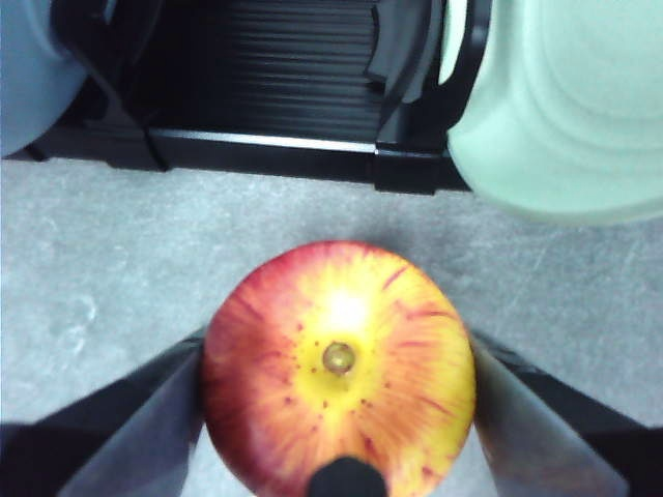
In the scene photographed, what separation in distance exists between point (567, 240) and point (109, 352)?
0.172 meters

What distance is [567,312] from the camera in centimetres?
16.2

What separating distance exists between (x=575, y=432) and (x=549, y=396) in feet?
0.042

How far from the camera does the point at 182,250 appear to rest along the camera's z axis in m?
0.183

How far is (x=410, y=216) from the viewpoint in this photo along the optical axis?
0.580ft

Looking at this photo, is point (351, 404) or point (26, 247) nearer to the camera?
point (351, 404)

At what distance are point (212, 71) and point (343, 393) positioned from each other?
155 millimetres

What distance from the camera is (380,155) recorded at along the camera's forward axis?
0.534 feet

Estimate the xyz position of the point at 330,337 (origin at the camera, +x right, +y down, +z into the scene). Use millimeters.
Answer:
(-2, 20, 103)

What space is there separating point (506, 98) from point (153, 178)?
138 millimetres

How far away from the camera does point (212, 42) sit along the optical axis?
0.204 meters

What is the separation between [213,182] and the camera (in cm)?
19.0

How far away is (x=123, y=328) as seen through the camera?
17.6 cm

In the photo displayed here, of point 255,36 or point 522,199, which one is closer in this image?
point 522,199

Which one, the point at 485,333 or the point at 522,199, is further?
the point at 485,333

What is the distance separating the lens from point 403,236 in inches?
6.88

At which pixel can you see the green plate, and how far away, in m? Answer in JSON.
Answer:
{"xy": [559, 104], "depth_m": 0.121}

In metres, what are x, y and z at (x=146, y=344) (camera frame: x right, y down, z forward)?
(-0.072, 0.036, 0.174)
